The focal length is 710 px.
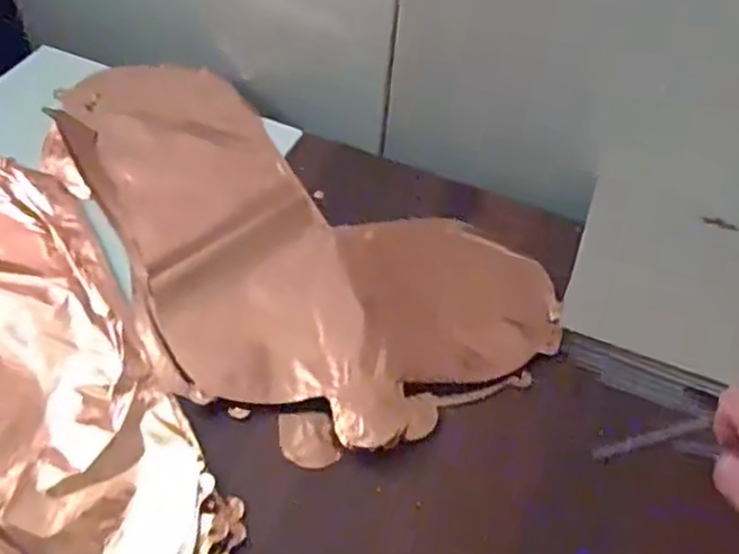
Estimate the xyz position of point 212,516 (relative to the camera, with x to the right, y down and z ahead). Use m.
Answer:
(-0.088, 0.133, 0.397)

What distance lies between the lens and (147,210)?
551 mm

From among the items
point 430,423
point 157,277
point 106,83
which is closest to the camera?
point 430,423

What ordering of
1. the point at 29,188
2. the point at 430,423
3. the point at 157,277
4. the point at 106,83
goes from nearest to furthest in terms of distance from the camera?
the point at 430,423 < the point at 157,277 < the point at 29,188 < the point at 106,83

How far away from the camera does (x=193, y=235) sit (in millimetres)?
534

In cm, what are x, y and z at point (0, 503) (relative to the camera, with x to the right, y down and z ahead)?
(-20.6, 12.6, 39.2)

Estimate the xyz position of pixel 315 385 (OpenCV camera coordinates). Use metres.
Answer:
(-0.034, 0.069, 0.452)

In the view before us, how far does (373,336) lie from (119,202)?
0.239m

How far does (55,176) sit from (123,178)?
57 millimetres

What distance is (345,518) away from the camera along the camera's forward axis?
1.360 feet

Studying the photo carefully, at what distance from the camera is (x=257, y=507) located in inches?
16.17

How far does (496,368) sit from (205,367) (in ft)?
0.627

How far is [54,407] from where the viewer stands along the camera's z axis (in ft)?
1.422

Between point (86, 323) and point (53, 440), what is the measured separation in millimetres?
85

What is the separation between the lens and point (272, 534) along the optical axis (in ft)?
1.320

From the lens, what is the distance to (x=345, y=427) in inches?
16.99

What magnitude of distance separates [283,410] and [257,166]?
8.70 inches

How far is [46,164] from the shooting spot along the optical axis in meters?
0.579

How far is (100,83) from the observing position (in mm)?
632

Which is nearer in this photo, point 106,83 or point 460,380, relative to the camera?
point 460,380

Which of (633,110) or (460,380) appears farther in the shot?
(633,110)

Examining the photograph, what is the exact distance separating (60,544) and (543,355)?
0.317 m

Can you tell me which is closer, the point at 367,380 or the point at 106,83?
the point at 367,380
